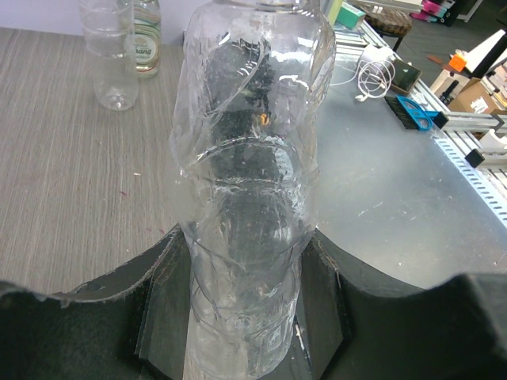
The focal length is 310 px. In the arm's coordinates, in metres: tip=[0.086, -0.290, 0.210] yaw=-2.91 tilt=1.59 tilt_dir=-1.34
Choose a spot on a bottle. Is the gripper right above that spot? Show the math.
Bottle: pixel (259, 62)
Spot straight below the gripper: (247, 229)
Gap right in the image ≈ -0.010 m (measured parallel to the ground, though from here the point appears right of the landing spot)
Gap up in the image ≈ 0.012 m
Image right, in the arm's axes = (cos(yaw), sin(yaw)) = (cos(-2.91), sin(-2.91)) = (-0.973, -0.230)
Image up, in the arm's axes = (-sin(yaw), cos(yaw)) = (0.230, -0.973)
Move = gap right * image right + gap up * image up = -0.010 * (-0.973, -0.230) + 0.012 * (0.230, -0.973) = (0.012, -0.009) m
Target = tip + move = (0.086, -0.290) + (0.012, -0.009) = (0.098, -0.299) m
Length of the move = sqrt(0.012^2 + (-0.009)^2) = 0.015 m
Lined up (within 0.02 m)? 0.015 < 0.02, so yes
